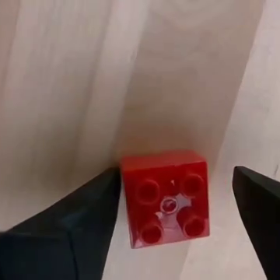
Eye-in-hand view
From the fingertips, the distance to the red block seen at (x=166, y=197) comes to 1.5 centimeters.
